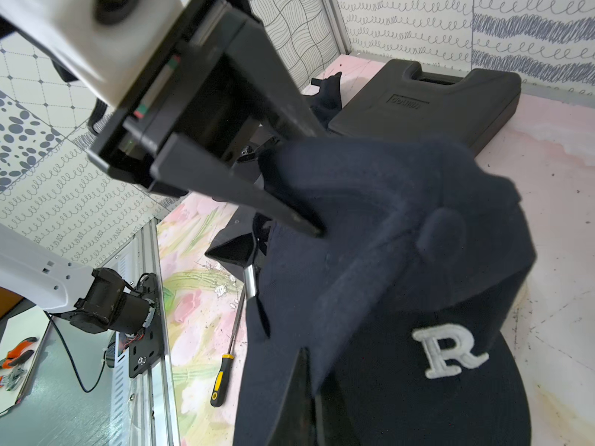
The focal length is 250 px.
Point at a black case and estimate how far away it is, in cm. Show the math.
Position in the image: (412, 104)
Edges: (358, 93), (510, 116)
Size in the image = √((510 − 358)² + (116 − 93)²) = 154 px
True size ≈ 23.8 cm
Depth = focal length × true size / size in the image = 250 × 23.8 / 154 = 38.6 cm
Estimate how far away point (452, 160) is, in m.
0.07
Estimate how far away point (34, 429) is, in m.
0.49
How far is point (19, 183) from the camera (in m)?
0.54
